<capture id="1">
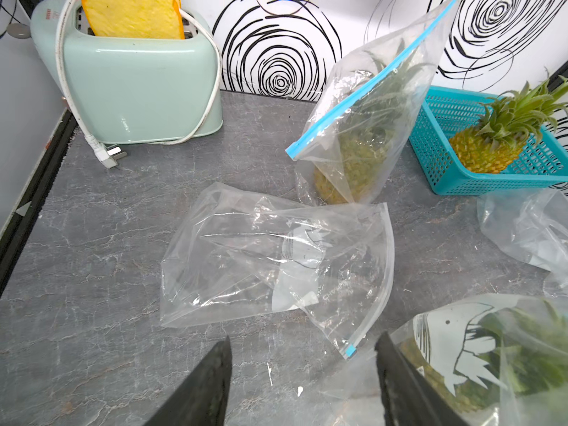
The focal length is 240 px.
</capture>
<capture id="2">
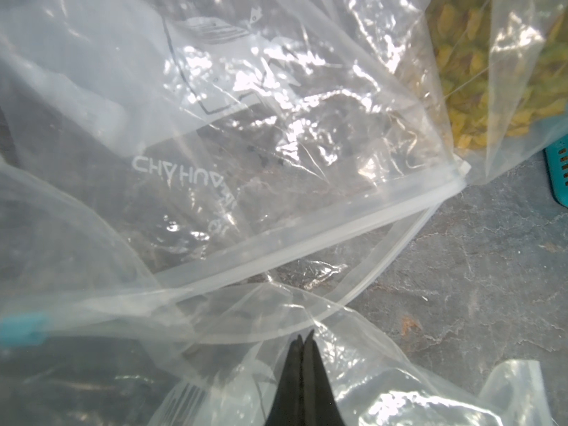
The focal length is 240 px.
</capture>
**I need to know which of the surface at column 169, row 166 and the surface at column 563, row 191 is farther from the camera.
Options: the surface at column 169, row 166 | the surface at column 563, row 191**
the surface at column 563, row 191

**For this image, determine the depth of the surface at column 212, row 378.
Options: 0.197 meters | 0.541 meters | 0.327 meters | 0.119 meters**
0.119 meters

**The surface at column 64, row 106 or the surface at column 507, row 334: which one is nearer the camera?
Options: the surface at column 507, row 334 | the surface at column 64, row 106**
the surface at column 64, row 106

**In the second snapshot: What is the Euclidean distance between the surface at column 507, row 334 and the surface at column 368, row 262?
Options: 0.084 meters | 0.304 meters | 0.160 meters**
0.160 meters

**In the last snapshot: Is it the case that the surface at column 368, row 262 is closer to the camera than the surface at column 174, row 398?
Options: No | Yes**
No

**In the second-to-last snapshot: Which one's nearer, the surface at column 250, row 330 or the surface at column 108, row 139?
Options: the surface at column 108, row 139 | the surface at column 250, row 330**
the surface at column 250, row 330

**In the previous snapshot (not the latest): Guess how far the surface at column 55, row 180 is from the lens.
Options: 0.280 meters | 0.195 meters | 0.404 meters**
0.404 meters

